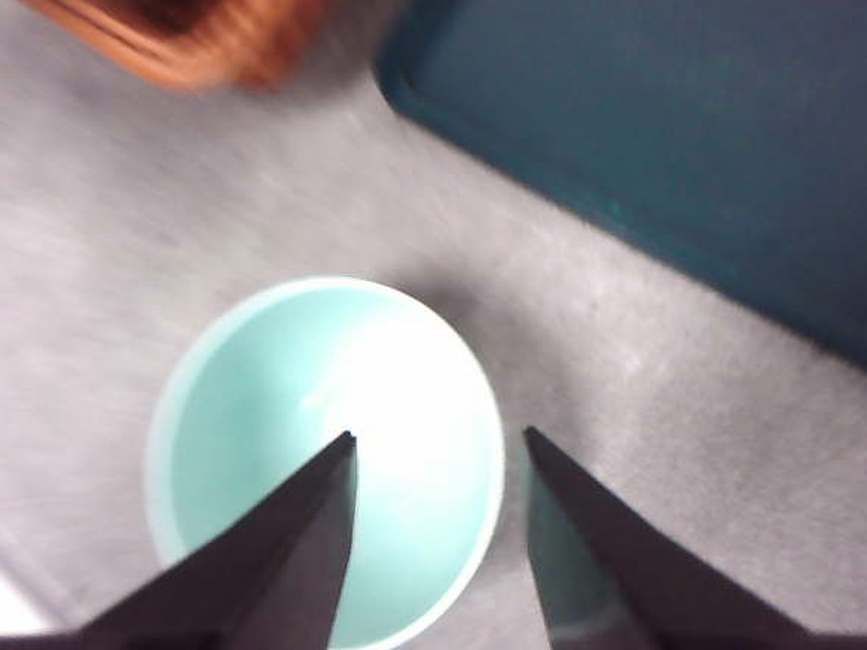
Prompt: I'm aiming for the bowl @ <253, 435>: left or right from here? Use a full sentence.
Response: In the photo, the bowl @ <253, 435> is found to the left of the gripper.

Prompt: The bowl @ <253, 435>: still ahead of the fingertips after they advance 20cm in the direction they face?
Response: No

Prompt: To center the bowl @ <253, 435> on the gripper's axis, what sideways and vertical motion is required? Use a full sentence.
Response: The in-plane displacement from the gripper axis to the bowl @ <253, 435> amounts to 7.0cm left and 7.2cm down.

